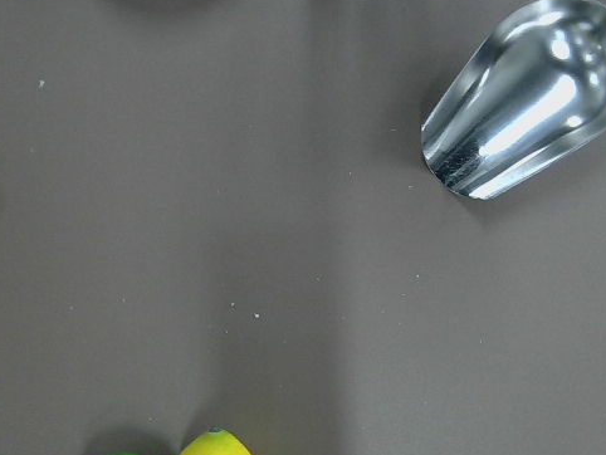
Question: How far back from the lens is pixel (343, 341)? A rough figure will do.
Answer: about 0.42 m

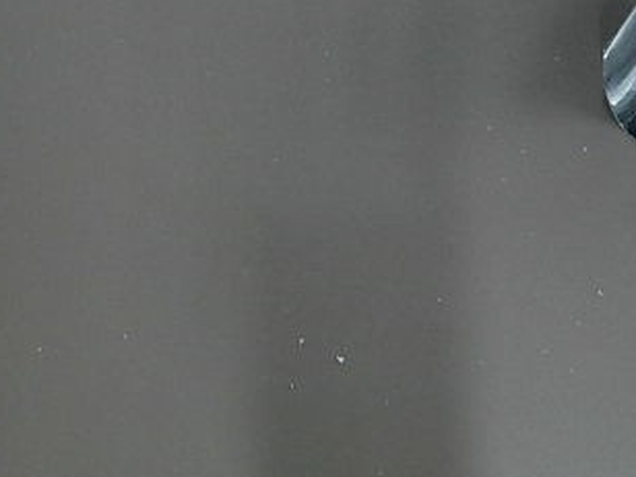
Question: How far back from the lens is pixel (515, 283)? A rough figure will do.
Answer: about 0.42 m

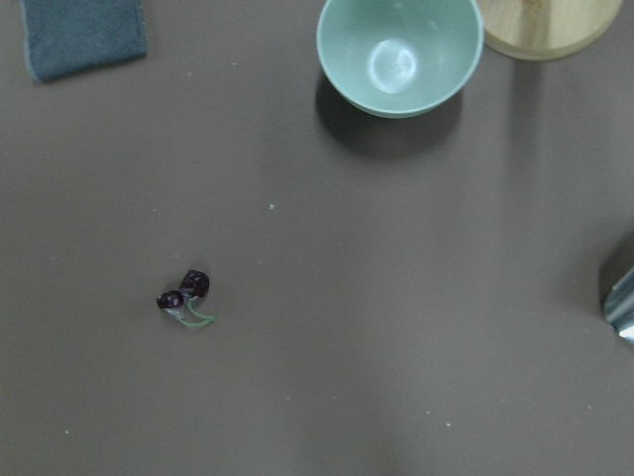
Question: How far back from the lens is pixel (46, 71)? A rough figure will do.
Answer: about 0.44 m

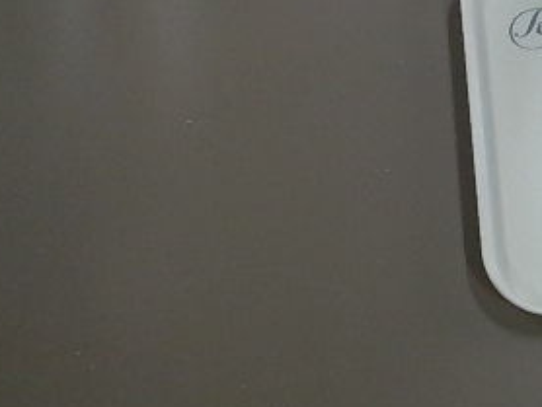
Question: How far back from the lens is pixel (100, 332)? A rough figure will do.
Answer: about 0.46 m

